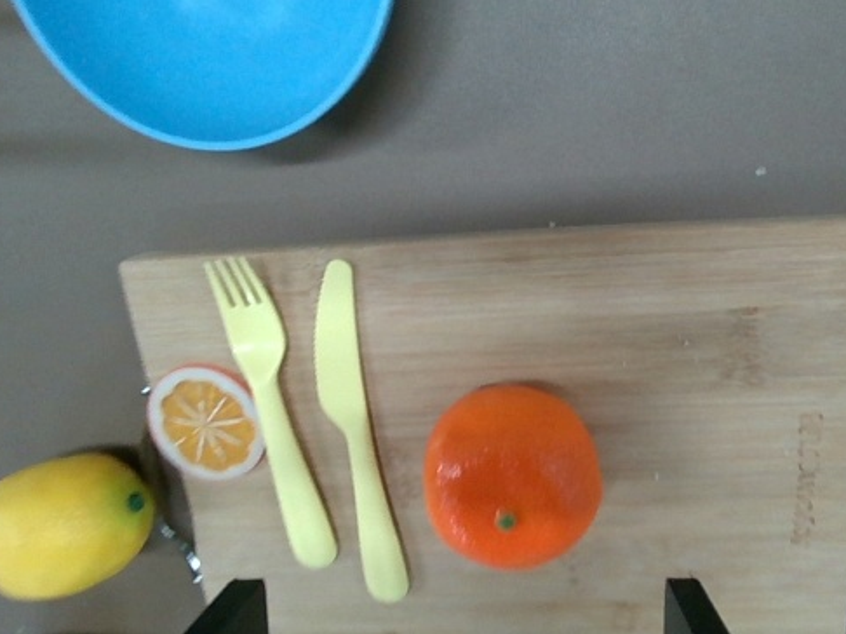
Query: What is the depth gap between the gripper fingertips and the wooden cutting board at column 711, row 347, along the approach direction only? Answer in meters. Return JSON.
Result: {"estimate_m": 0.131}
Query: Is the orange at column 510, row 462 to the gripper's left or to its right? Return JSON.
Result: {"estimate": "right"}
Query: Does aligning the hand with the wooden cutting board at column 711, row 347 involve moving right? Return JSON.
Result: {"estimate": true}
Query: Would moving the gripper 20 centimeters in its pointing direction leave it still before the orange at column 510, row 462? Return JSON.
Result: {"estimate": false}
